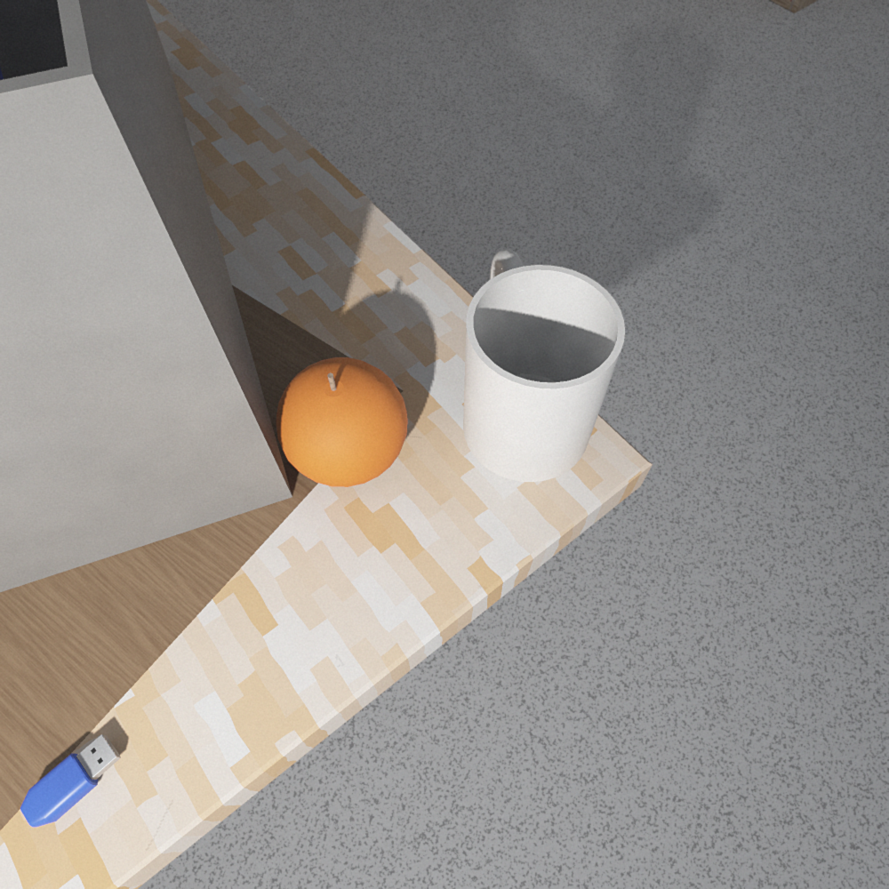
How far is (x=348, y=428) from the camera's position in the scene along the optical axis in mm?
301

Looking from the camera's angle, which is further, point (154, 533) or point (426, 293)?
point (426, 293)

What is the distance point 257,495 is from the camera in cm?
32.9

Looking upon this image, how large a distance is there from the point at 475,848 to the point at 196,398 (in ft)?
3.262

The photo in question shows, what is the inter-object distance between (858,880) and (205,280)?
1.230 meters

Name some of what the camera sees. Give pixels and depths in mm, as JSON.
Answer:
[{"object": "plug", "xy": [68, 782], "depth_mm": 270}]

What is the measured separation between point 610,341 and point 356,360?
118 millimetres

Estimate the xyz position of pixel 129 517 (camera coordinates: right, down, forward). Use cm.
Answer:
(-14.1, 3.3, 30.6)

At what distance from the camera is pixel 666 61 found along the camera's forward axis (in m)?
1.994

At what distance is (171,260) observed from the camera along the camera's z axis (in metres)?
0.200

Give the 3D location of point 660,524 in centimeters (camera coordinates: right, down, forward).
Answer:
(40.3, 14.9, 127.4)

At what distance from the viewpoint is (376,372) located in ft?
1.050

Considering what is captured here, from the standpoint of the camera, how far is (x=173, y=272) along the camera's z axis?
204 mm

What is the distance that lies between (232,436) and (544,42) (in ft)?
7.126

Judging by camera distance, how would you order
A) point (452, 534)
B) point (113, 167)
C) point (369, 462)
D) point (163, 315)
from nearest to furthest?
point (113, 167) < point (163, 315) < point (369, 462) < point (452, 534)

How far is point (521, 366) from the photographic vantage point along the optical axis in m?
0.368

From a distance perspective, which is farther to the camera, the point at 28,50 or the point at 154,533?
the point at 28,50

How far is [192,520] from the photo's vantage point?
327 millimetres
